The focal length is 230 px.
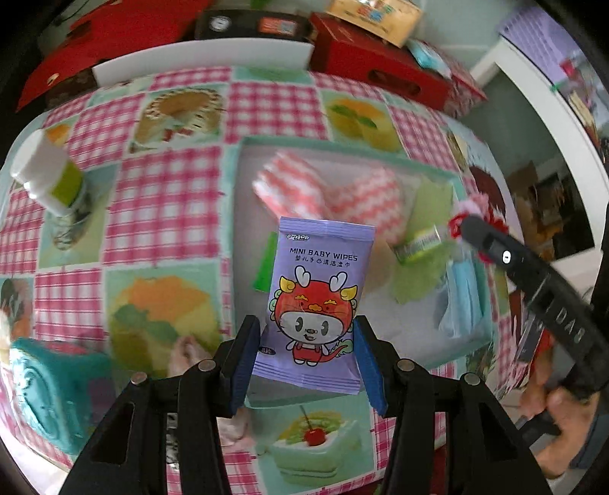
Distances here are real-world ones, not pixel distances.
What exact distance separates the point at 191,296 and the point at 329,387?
13.2 centimetres

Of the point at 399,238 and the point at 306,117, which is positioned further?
the point at 306,117

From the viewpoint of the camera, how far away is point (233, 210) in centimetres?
20.0

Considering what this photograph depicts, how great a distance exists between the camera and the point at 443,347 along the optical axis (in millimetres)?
222

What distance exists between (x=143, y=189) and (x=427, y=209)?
31.7 centimetres

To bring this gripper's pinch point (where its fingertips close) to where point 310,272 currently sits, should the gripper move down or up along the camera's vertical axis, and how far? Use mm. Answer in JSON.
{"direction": "up", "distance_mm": 30}

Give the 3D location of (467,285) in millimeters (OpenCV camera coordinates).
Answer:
(187, 26, 218)

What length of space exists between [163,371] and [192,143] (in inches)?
8.90

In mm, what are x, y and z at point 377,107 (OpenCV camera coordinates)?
(116, -242, 294)

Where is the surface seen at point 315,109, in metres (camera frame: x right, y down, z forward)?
(0.016, -0.199, 0.259)

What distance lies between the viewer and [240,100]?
0.772 ft

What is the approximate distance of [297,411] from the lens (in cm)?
17.5

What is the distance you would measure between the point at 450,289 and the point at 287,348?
0.197 meters

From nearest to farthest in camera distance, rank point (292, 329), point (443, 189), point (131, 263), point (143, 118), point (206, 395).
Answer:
point (206, 395) < point (292, 329) < point (131, 263) < point (143, 118) < point (443, 189)

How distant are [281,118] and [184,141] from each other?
11.7 cm

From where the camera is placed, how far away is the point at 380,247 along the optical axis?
187 mm

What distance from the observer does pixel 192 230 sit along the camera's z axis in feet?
0.623

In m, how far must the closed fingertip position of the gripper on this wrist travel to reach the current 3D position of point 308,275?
0.032

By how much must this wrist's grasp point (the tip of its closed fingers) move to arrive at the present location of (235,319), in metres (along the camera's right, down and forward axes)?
(-0.054, 0.011, 0.045)

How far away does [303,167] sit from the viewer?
179mm

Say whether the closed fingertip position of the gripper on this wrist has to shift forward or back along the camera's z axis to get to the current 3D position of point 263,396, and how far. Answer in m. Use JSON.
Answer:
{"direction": "forward", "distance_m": 0.040}

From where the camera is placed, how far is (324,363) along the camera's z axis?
0.109m

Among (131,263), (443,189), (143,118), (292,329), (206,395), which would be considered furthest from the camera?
(443,189)

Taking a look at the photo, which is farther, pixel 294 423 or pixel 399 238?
pixel 399 238

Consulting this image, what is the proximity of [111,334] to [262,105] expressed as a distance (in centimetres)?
30.1

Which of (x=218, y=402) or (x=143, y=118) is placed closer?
(x=218, y=402)

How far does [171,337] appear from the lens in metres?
0.165
